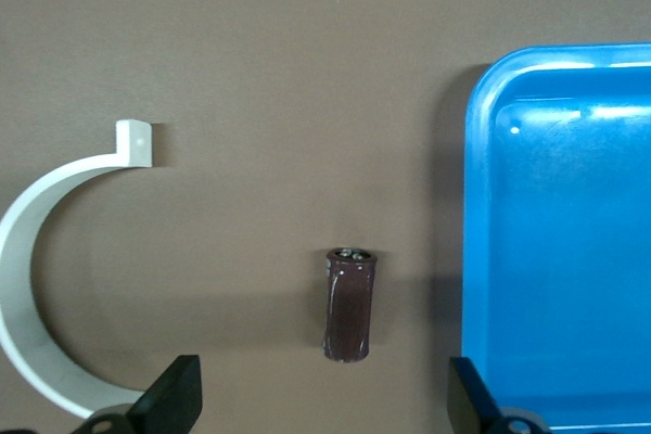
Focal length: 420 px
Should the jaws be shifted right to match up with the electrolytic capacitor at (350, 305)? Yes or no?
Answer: Yes
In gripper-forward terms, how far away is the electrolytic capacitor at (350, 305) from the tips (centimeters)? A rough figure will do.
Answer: ~8 centimeters
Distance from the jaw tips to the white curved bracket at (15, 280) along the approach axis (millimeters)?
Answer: ~85 millimeters
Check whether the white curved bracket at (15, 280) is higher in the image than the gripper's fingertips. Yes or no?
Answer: Yes
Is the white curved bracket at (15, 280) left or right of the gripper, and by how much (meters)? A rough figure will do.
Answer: Left 0.19 meters
